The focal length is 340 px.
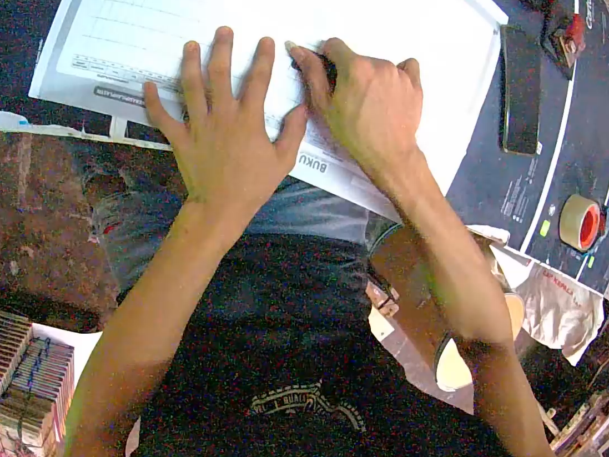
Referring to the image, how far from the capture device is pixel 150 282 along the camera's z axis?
0.265 meters

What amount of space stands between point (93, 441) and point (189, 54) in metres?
0.391

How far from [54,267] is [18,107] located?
1049 mm

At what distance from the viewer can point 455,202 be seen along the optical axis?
394 millimetres

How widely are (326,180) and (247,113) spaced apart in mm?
107

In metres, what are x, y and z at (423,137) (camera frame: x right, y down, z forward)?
(0.132, -0.100, 0.349)

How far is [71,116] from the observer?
0.242 m

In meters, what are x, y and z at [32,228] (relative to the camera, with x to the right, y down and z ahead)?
(-0.962, -0.030, 0.937)

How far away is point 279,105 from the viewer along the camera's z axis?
0.974 feet

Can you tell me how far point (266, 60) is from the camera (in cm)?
26.1

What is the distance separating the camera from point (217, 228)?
0.887 ft

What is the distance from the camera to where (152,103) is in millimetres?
258

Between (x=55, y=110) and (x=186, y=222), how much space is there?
0.549ft

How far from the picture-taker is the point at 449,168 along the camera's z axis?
36.6 cm

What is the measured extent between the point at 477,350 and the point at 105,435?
1.314 ft

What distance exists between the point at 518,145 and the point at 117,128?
1.555 feet

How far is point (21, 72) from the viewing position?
0.208 metres

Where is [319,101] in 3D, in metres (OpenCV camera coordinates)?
(0.016, -0.106, 0.273)
